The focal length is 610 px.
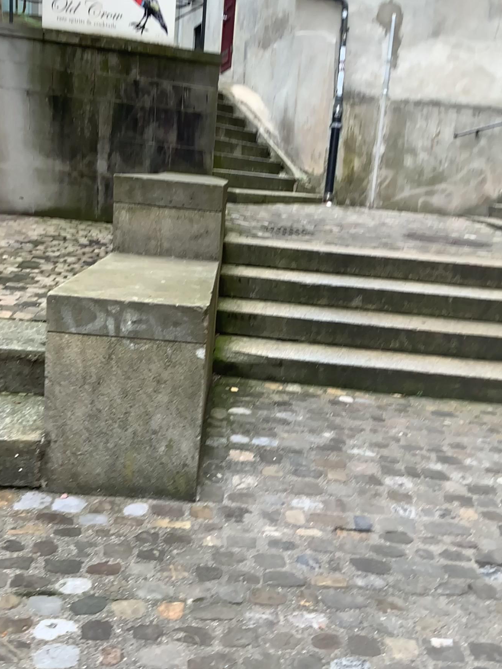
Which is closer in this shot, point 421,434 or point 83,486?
point 83,486

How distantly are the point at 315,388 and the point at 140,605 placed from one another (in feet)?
5.62

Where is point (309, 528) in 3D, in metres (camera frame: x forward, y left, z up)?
(1.90, -0.18, -0.60)

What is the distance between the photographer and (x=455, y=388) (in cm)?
317

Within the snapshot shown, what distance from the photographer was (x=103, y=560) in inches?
65.6

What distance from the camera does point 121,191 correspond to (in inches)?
110

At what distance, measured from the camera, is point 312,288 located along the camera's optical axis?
3.68 m

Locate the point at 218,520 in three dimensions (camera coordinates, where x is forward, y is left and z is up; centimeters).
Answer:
(190, 10, -58)

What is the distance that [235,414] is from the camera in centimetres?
269

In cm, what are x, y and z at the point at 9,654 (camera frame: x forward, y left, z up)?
(135, 53, -70)

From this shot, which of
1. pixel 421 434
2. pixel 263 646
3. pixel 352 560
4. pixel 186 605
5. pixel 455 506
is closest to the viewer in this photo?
pixel 263 646

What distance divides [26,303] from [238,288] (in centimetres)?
130

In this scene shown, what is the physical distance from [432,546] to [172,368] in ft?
3.17

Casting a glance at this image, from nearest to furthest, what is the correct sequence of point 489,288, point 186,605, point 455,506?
point 186,605 < point 455,506 < point 489,288

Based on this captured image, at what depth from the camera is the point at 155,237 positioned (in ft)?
9.04

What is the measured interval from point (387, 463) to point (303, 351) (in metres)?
1.04

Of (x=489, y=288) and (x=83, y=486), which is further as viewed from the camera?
(x=489, y=288)

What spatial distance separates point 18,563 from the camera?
64.3 inches

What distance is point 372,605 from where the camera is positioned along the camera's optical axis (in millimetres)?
1575

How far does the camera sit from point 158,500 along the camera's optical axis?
1.97 meters

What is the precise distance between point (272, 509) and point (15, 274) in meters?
2.02

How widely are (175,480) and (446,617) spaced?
91 centimetres

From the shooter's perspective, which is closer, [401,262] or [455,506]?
[455,506]
